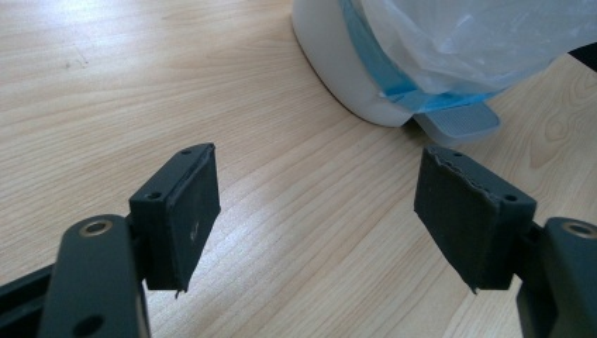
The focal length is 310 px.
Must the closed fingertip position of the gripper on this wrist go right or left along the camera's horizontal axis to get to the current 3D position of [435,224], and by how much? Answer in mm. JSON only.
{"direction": "right", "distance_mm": 34}

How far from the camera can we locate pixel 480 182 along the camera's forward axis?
81mm

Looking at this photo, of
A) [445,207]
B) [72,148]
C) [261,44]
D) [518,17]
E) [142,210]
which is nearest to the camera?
[142,210]

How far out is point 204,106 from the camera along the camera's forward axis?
0.213 meters

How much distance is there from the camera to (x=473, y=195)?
3.14 inches

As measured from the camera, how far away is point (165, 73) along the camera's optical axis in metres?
0.220

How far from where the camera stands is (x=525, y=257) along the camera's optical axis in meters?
0.072

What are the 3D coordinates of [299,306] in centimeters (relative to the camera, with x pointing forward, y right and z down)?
(15.8, 0.0, 7.1)

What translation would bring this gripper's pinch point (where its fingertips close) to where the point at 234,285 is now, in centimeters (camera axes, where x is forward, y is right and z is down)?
(4.4, -4.3, 5.7)

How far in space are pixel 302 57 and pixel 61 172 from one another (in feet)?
0.646

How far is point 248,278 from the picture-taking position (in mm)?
159

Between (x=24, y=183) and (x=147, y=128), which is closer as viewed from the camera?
(x=24, y=183)

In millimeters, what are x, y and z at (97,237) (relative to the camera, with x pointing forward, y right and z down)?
(67, -45, 15)

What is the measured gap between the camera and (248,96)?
0.228 m

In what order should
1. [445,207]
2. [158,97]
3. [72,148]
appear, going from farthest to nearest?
[158,97] → [72,148] → [445,207]

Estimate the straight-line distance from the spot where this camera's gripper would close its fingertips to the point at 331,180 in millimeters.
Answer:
95

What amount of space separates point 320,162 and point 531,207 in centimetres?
14.7

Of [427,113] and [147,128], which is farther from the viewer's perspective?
[427,113]

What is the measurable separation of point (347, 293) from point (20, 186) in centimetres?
17.9

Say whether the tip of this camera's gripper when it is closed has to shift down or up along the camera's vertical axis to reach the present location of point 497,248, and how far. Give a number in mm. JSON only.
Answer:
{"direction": "down", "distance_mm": 18}

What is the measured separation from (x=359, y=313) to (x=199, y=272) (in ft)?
0.287

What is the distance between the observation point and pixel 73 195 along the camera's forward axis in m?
0.159

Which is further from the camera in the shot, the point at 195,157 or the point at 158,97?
the point at 158,97

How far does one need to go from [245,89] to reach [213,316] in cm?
15.6

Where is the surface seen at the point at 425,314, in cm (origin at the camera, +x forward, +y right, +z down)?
(17.2, 7.2, 8.3)

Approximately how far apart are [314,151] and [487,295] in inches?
5.62

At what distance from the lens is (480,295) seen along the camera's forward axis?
0.616 ft
